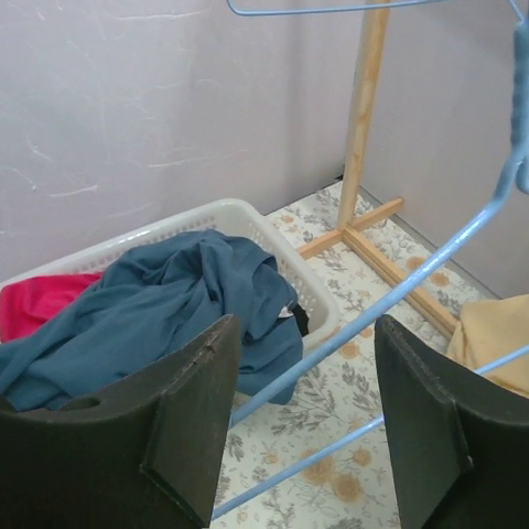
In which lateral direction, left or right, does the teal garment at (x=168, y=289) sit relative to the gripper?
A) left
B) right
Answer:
A
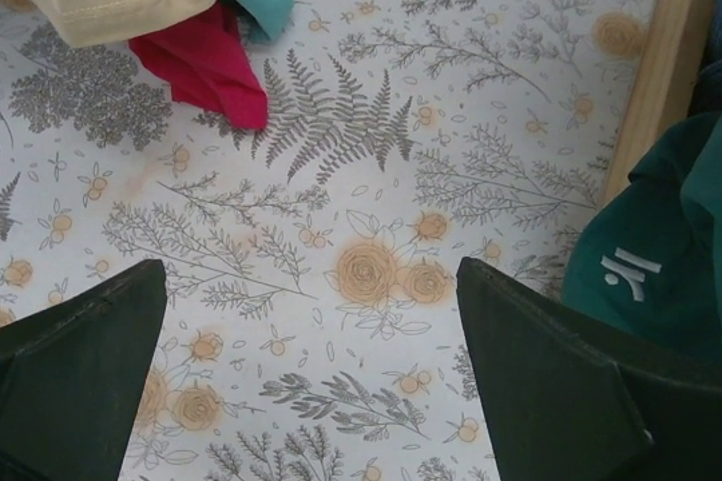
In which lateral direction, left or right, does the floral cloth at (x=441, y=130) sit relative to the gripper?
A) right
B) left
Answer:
A
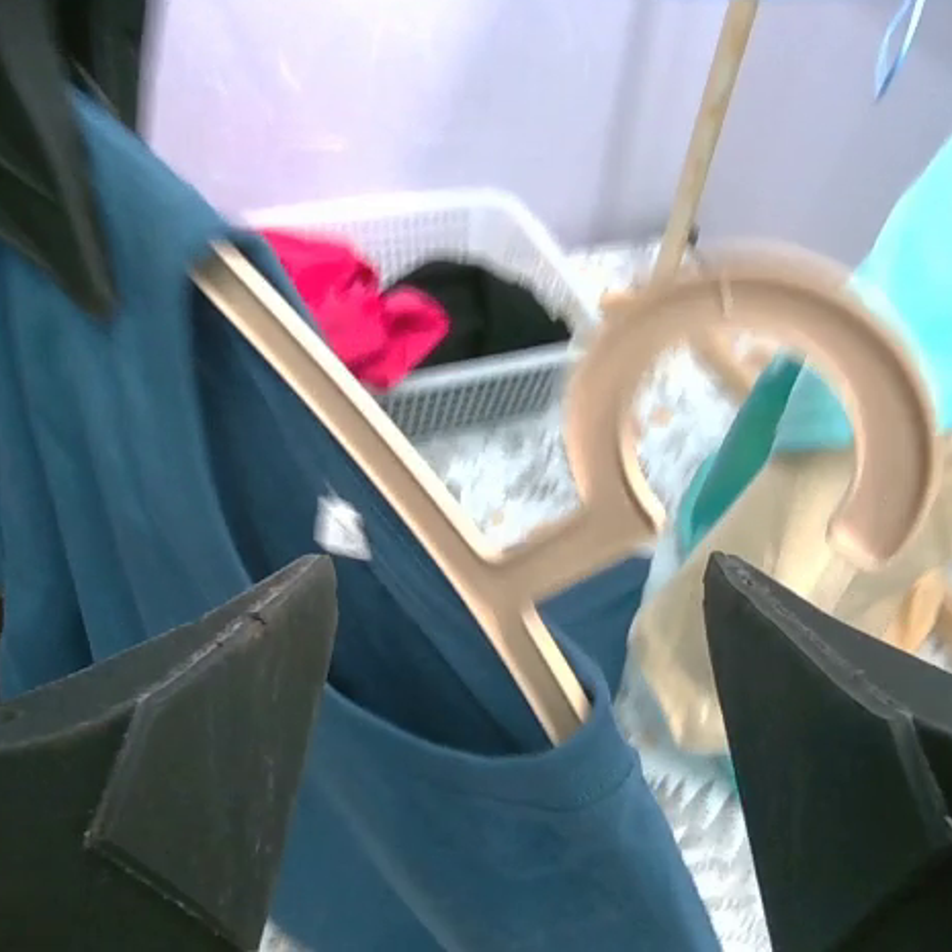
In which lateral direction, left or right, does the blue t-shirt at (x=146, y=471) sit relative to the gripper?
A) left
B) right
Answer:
A
